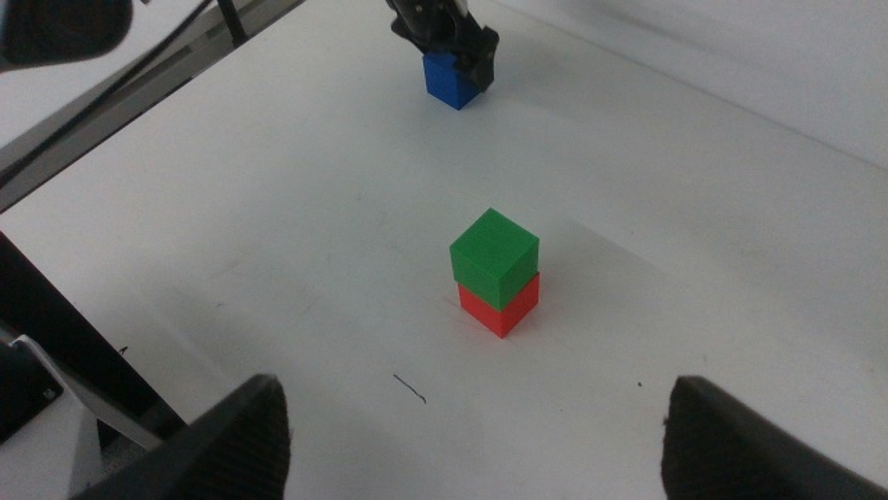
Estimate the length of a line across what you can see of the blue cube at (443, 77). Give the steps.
Actual span ≈ 6.9 cm
Edges: (427, 53), (463, 106)
Apparent span = √((463 − 427)² + (106 − 53)²) = 64 px
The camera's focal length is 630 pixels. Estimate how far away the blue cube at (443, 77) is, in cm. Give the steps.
Depth = focal length × actual span / apparent span = 630 × 6.9 / 64 = 67.9 cm
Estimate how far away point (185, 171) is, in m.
0.694
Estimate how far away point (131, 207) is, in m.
0.671
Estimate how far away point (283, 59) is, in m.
0.792
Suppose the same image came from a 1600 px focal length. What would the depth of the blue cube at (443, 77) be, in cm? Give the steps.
Depth = focal length × actual span / apparent span = 1600 × 6.9 / 64 = 172.5 cm
